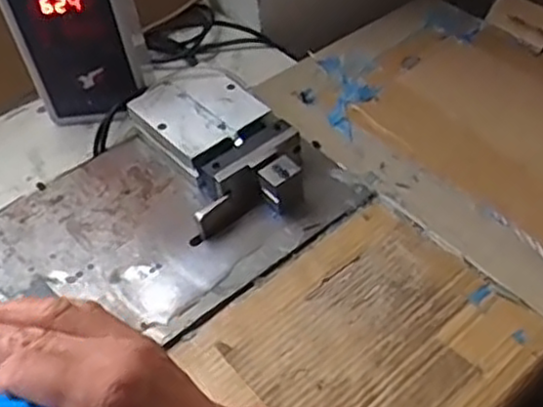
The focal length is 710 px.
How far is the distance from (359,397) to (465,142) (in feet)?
1.04

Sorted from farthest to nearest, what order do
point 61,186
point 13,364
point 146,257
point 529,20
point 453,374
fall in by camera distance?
point 529,20, point 61,186, point 146,257, point 453,374, point 13,364

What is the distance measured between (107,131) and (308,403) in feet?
1.22

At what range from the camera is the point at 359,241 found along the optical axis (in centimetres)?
63.1

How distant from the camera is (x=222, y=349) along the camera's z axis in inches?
22.49

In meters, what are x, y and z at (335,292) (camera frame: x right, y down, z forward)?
(0.054, 0.075, 0.598)

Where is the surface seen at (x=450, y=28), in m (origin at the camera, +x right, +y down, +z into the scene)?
(0.215, -0.209, 0.841)

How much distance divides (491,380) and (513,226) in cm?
15.4

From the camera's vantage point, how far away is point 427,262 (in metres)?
0.61

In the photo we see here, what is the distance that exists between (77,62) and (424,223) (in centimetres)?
38.0

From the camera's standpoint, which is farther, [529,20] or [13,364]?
[529,20]

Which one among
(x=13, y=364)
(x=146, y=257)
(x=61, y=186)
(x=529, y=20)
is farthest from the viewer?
(x=529, y=20)

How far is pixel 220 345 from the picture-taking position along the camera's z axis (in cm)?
57.4

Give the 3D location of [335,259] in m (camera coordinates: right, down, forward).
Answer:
(0.056, 0.049, 0.620)

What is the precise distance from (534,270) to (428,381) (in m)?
0.14

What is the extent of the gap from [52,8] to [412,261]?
405 mm

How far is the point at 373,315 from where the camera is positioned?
0.58 meters

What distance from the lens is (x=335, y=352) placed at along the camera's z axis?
0.56 metres

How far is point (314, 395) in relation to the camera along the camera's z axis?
0.54m

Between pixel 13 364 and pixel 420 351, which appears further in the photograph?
pixel 420 351

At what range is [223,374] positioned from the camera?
55.7 cm

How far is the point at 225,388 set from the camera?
0.55m
